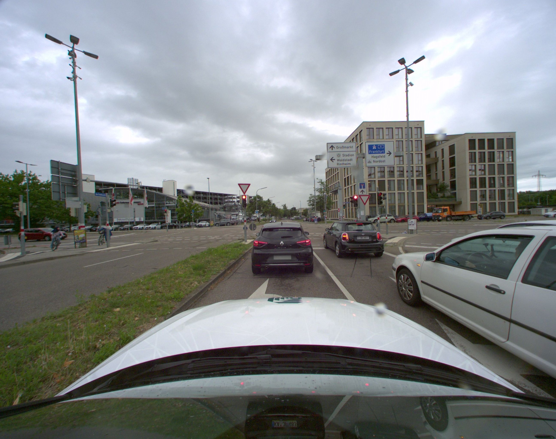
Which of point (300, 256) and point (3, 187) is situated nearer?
point (300, 256)

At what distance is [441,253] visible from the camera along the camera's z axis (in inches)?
116

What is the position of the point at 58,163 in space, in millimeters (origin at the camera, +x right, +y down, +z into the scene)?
(-16262, -3940, 15136)

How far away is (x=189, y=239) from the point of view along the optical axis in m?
17.5

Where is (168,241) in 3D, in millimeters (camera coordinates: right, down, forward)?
(-9466, 1885, 17346)

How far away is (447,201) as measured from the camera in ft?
192

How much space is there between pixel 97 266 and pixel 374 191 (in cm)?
5851

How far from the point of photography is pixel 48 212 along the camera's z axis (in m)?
41.8

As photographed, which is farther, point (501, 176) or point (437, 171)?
point (437, 171)

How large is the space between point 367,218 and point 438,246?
119 feet

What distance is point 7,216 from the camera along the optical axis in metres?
42.2

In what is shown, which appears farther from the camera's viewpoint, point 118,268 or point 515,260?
point 118,268

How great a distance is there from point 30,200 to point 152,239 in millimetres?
42585

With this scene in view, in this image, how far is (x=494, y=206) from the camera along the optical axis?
5770cm

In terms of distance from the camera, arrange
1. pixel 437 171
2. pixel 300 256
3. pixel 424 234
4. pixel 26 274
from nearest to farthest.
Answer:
pixel 300 256 < pixel 26 274 < pixel 424 234 < pixel 437 171

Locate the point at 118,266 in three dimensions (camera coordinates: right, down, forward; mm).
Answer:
(-5798, 1685, 7366)

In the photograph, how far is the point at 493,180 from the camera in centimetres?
5790

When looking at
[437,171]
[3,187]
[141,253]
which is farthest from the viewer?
[437,171]

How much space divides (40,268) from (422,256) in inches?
469

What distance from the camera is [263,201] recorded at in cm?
5714

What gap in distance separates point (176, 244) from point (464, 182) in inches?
2921

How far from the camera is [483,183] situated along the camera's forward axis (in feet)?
189

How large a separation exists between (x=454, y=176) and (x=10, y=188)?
4589 inches
